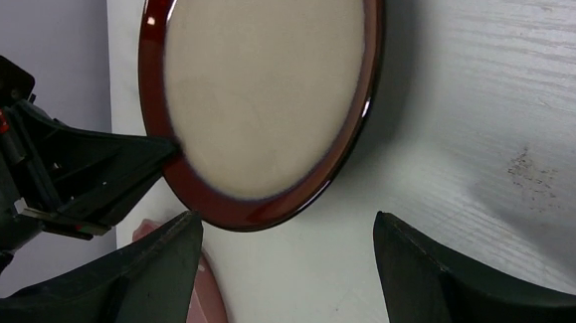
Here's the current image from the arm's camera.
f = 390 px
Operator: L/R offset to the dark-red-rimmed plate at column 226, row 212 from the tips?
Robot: 1.4 inches left.
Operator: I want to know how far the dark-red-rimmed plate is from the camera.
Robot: About 9.2 inches.
